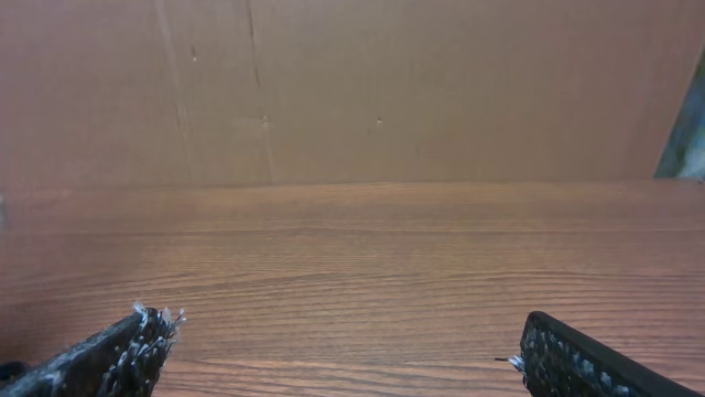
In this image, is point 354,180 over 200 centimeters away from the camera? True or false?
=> False
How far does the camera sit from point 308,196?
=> 59.0 centimeters
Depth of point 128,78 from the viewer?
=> 57.8 centimeters
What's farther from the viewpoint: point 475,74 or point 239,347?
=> Point 475,74
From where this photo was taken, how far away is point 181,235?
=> 49.5 centimeters
